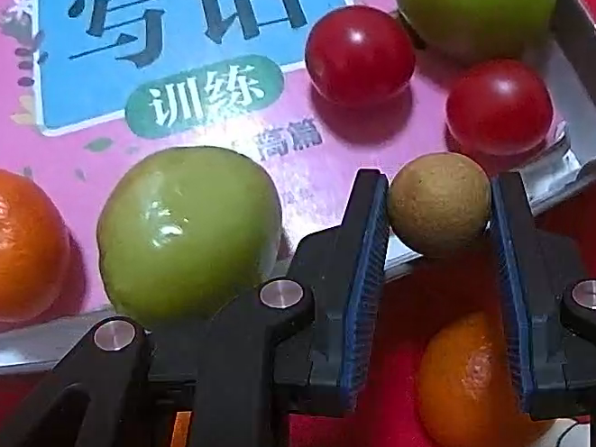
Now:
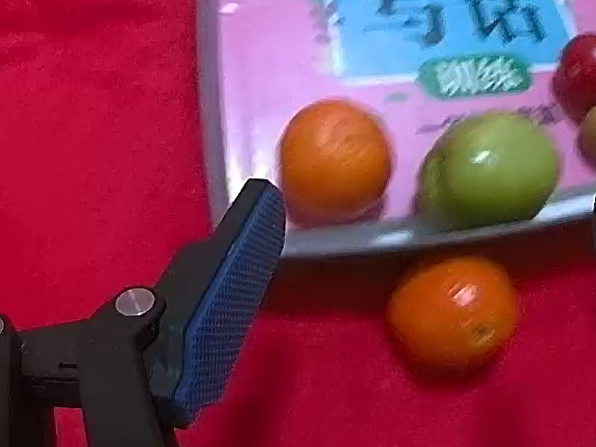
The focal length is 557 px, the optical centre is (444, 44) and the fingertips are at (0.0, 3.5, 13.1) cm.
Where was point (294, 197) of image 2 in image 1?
out of view
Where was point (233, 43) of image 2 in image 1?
out of view
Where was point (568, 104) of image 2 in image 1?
[328, 113]
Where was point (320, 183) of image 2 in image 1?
out of view
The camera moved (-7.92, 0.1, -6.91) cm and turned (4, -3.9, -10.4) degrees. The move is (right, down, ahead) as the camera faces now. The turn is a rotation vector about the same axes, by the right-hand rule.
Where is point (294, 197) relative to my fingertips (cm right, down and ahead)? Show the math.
Same point in image 1: out of view, so can't triangulate
Depth by eye ~ 16.4 cm
Right of the camera ~ -4.7 cm
Down from the camera ~ 4.8 cm
From the fingertips = (right, down, depth) - fingertips = (-4.7, 4.8, 16.4) - (0.0, 3.5, 13.1) = (-4.7, 1.3, 3.3) cm
Between the fingers? no
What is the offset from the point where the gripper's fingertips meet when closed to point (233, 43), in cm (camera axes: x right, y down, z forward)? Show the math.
Same point in image 1: out of view, so can't triangulate
Depth by eye ~ 20.9 cm
Right of the camera ~ -8.4 cm
Down from the camera ~ 0.0 cm
From the fingertips = (right, down, depth) - fingertips = (-8.4, 0.0, 20.9) - (0.0, 3.5, 13.1) = (-8.4, -3.5, 7.8) cm
Between the fingers? no
